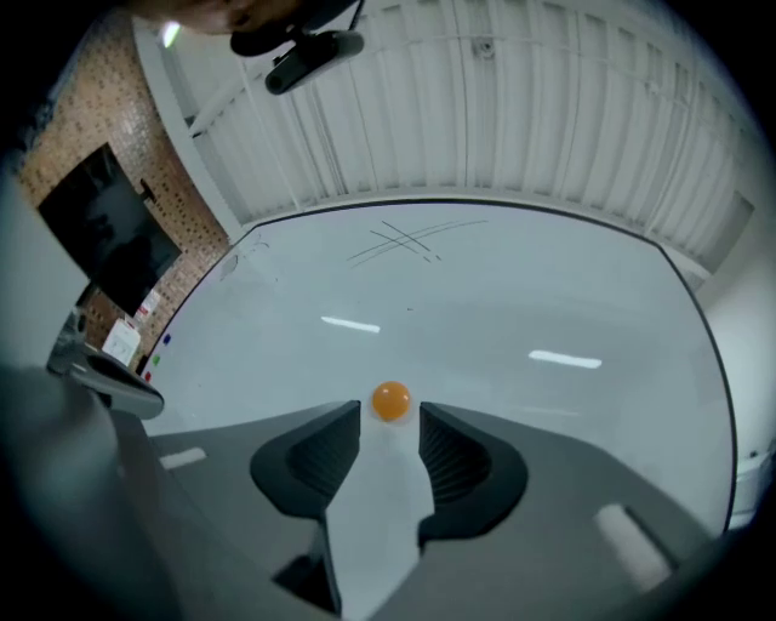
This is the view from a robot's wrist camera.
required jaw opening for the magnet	3 cm
